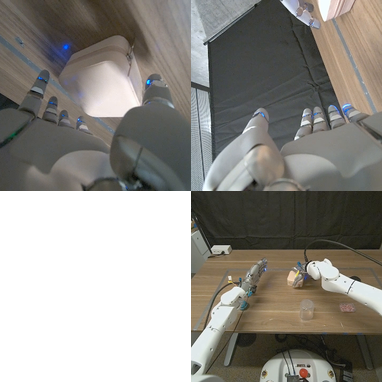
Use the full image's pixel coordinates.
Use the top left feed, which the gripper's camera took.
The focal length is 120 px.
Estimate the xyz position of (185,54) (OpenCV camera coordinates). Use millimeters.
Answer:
(100, -42, 135)

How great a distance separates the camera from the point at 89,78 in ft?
0.45

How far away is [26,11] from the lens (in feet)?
0.49

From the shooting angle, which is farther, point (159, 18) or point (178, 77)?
point (178, 77)

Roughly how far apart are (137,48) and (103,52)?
4.7 cm

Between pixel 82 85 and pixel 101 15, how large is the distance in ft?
0.24

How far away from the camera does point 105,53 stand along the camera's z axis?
4.92 inches

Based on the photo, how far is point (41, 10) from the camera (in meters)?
0.14

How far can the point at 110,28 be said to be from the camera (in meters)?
0.14

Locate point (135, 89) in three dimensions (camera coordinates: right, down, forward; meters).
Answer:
(0.046, -0.006, 0.137)

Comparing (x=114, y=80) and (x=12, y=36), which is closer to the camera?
(x=114, y=80)

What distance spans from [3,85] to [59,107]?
172 mm

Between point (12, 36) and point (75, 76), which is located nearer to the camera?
point (75, 76)

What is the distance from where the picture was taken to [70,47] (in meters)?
0.17

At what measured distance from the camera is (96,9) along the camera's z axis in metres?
0.13

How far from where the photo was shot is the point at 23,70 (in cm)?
25.2

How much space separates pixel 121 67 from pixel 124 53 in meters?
0.02
